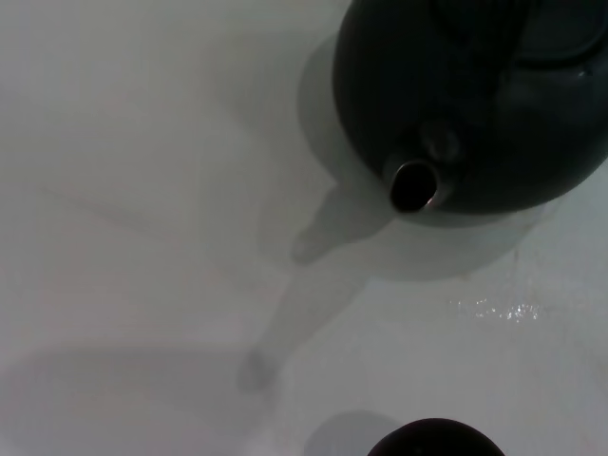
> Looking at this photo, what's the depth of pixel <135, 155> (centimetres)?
26.3 cm
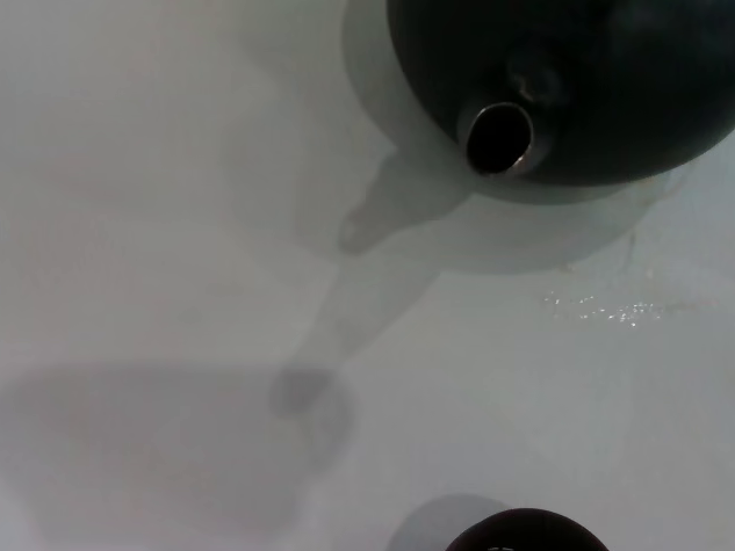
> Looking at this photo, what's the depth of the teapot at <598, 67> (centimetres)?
15.5 cm
